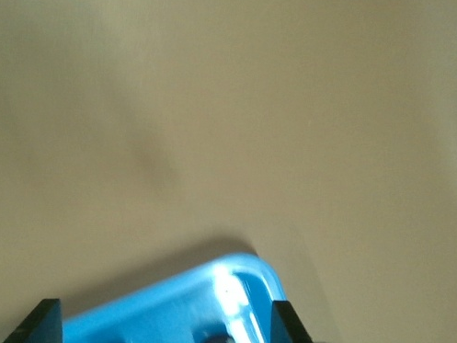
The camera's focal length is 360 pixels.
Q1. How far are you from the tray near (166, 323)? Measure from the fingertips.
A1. Approx. 6.1 inches

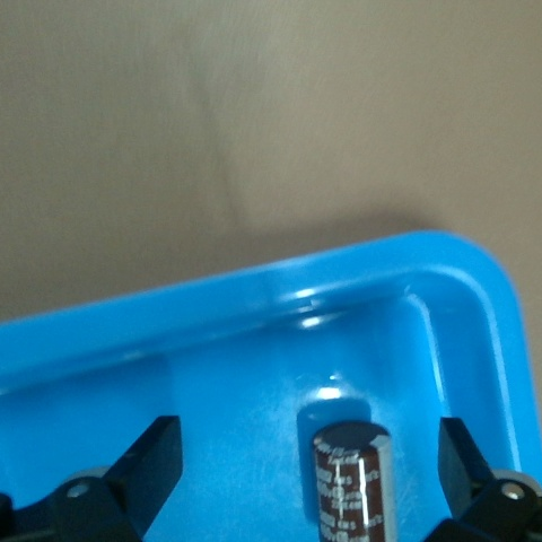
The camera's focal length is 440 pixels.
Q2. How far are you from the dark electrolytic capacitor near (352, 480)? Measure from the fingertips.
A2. Approx. 0.9 inches

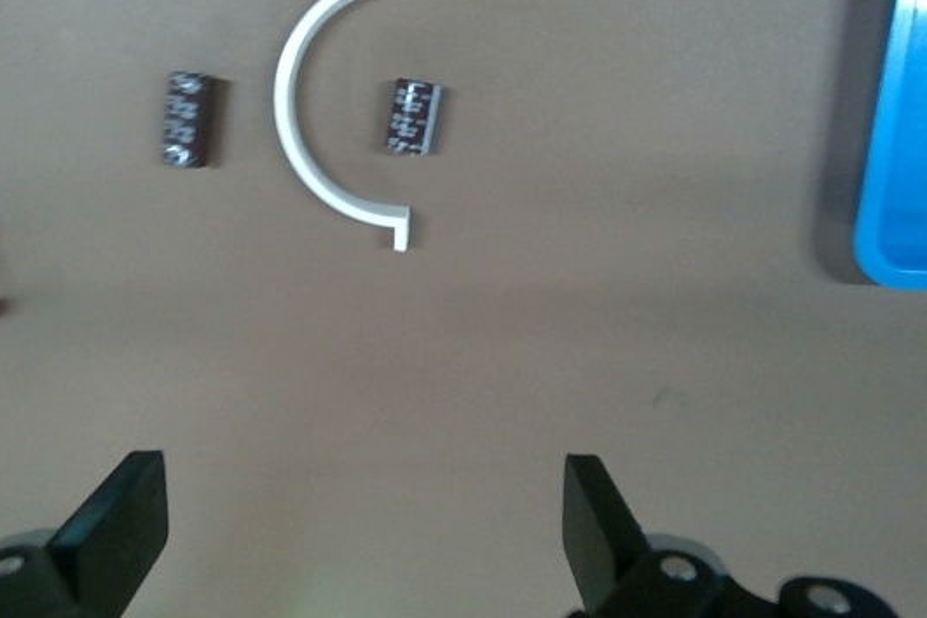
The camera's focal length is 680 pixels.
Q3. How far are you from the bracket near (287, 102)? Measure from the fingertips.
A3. Approx. 12.8 inches

